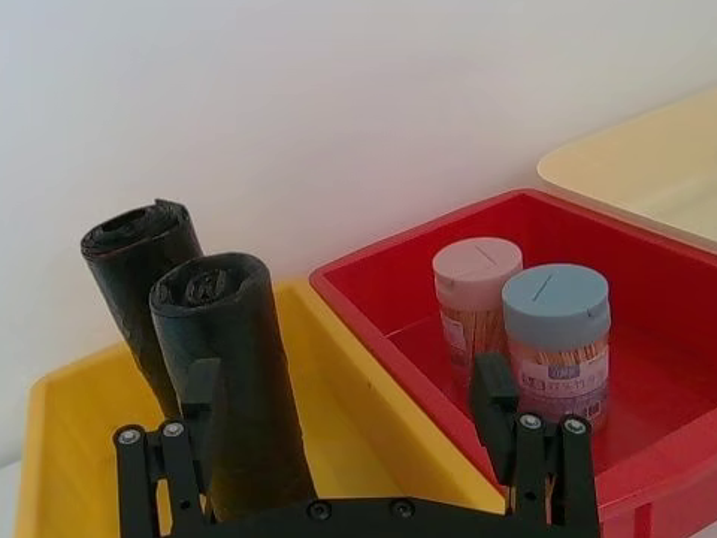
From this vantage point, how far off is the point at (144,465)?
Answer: 6 in.
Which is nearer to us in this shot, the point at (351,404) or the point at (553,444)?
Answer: The point at (553,444).
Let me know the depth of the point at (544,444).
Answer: 6 in.
